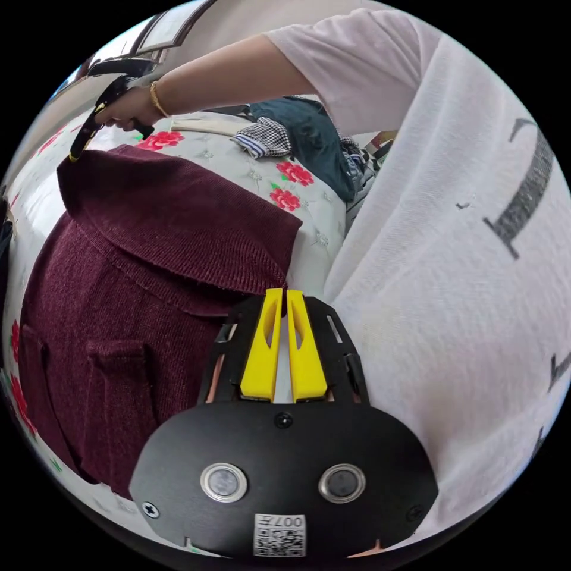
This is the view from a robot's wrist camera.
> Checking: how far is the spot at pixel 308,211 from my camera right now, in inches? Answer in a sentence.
The spot at pixel 308,211 sits 14.5 inches from the camera.
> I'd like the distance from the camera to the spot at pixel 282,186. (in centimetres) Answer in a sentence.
Measured from the camera, the spot at pixel 282,186 is 36.2 centimetres away.
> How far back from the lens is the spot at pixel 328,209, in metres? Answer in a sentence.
In camera coordinates, the spot at pixel 328,209 has a depth of 0.415 metres.
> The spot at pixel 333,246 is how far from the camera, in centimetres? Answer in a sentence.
Along the camera's viewing axis, the spot at pixel 333,246 is 36.9 centimetres out.
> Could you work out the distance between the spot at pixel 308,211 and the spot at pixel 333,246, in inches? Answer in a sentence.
Measured in 3D, the distance from the spot at pixel 308,211 to the spot at pixel 333,246 is 4.0 inches.
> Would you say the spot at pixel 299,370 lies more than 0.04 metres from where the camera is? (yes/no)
Yes.
